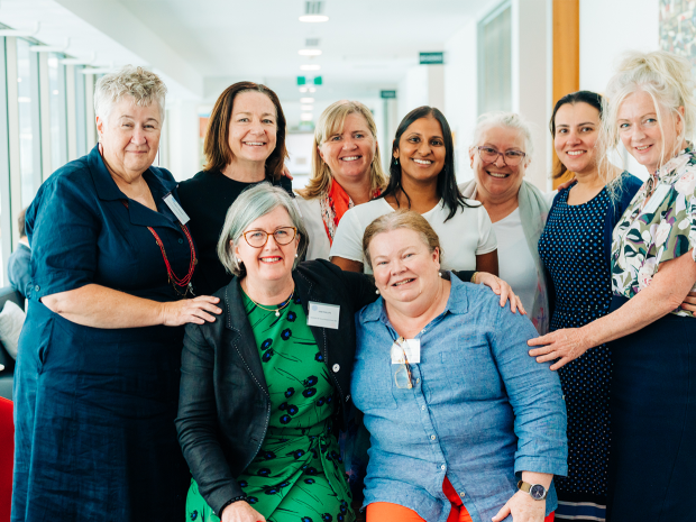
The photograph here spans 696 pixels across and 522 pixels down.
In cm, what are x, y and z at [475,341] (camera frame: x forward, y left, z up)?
(201, -39, -25)

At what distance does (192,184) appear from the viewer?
258cm

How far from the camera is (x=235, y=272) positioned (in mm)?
2153

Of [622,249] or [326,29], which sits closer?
[622,249]

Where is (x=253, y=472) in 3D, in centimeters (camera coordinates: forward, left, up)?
(205, 30, -66)

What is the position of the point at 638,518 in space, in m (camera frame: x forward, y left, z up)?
(2.09, -0.93, -0.83)

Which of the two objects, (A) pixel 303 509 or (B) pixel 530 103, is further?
(B) pixel 530 103

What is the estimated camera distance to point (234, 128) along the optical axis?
2585 millimetres

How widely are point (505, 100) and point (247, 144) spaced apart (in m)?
5.34

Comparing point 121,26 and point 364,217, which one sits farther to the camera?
point 121,26

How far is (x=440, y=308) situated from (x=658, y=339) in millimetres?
681

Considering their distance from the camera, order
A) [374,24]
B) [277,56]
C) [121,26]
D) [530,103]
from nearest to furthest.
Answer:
[530,103], [121,26], [374,24], [277,56]

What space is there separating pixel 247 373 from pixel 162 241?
0.52m

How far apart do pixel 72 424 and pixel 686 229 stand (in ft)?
6.36

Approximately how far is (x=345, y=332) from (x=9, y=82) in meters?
5.84

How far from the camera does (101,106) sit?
2118 millimetres

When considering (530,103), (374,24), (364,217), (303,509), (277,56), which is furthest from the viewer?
(277,56)

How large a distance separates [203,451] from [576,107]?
191cm

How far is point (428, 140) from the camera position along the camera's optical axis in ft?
8.18

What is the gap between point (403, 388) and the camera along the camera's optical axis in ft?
6.63

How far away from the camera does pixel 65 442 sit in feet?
6.71

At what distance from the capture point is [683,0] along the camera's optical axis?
11.4ft

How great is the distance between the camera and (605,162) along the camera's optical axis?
91.5 inches
